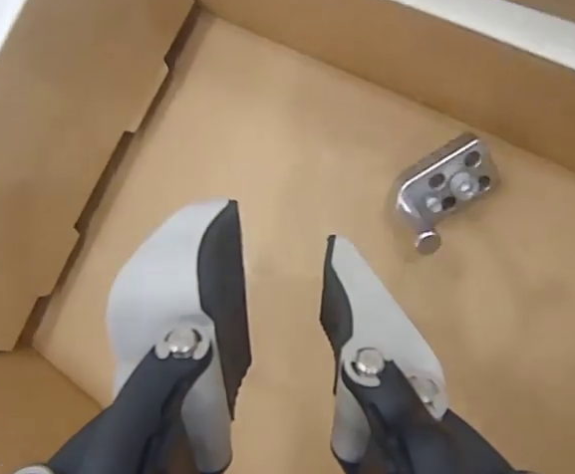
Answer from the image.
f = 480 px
Pixel (x=250, y=111): more than 40cm from the lens or not? Return a boolean.
Answer:
False
Pixel (x=395, y=206): more than 40cm from the lens or not? Return a boolean.
Answer:
False
Pixel (x=562, y=425): more than 10cm from the lens or not? Return a boolean.
Answer:
True
Pixel (x=60, y=191): more than 10cm from the lens or not? Return a boolean.
Answer:
True
Pixel (x=96, y=436): more than 17cm from the lens or not? Return a boolean.
Answer:
False
Pixel (x=43, y=117): more than 45cm from the lens or not? Return a boolean.
Answer:
False
Estimate the camera's range to pixel (x=227, y=24).
Answer:
23.3cm.
